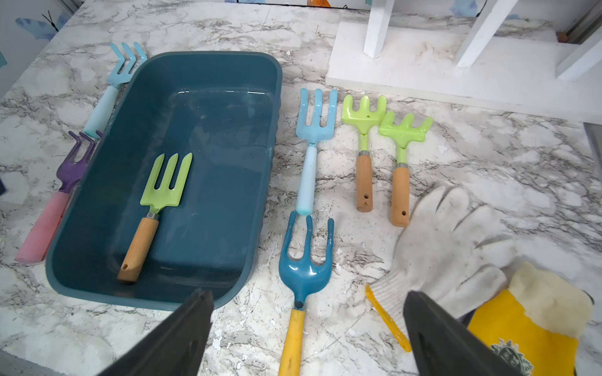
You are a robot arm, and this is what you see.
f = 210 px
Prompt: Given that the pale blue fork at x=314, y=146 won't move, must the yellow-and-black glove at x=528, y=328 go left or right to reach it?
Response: Left.

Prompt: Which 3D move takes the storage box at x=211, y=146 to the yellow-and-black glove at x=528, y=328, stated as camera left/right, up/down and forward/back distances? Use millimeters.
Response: 401 millimetres to the right, 209 millimetres down, 130 millimetres back.

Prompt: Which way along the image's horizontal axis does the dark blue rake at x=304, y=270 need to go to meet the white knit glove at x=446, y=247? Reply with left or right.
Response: Right.

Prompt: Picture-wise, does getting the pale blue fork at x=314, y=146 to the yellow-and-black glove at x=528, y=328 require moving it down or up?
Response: Down.

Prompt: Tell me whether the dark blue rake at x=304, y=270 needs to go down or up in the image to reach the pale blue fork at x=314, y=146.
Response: Up.

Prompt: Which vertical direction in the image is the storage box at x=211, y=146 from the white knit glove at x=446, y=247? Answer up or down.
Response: Up.

